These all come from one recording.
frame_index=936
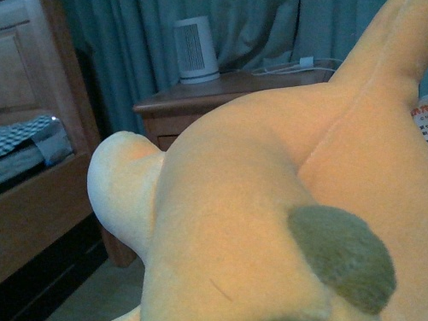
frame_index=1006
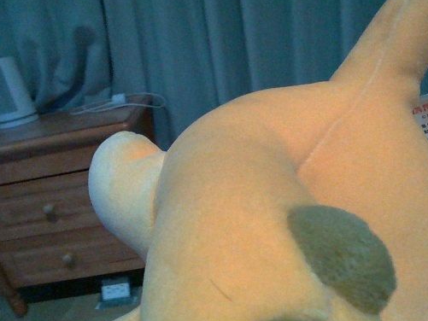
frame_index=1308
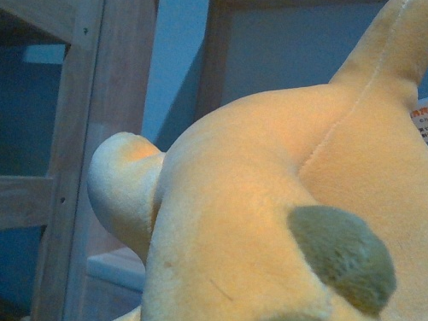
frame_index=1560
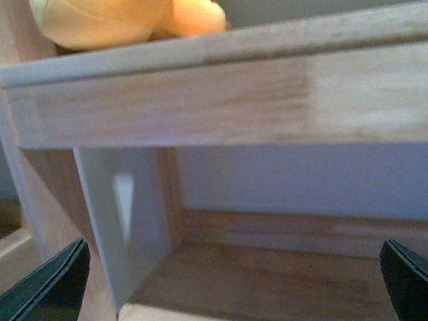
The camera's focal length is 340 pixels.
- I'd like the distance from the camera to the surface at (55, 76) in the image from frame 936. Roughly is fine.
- 84 centimeters
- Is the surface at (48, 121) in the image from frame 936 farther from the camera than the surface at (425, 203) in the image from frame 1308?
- Yep
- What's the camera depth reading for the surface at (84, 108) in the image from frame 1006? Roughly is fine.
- 98 centimeters
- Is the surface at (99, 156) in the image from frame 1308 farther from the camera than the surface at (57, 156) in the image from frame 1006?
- Nope
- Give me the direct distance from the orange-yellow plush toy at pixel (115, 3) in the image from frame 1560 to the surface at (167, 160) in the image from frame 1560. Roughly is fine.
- 35 centimeters
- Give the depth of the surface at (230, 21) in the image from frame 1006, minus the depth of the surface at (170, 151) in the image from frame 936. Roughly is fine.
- 81 centimeters
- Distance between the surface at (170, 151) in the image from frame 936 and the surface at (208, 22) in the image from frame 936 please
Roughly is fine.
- 97 centimeters
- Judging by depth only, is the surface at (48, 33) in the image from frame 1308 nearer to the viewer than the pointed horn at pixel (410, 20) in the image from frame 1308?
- Nope
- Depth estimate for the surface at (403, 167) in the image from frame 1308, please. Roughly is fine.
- 13 centimeters
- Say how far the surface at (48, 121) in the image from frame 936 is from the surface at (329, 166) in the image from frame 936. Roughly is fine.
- 83 centimeters
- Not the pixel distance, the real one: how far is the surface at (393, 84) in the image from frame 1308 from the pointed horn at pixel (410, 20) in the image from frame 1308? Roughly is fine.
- 3 centimeters
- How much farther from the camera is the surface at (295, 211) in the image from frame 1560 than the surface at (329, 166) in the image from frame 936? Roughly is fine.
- 45 centimeters
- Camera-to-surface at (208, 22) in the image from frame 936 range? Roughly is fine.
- 100 centimeters
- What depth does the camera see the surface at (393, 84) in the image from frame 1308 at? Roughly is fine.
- 15 centimeters
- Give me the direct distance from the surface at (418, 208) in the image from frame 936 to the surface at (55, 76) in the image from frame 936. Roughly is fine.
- 88 centimeters
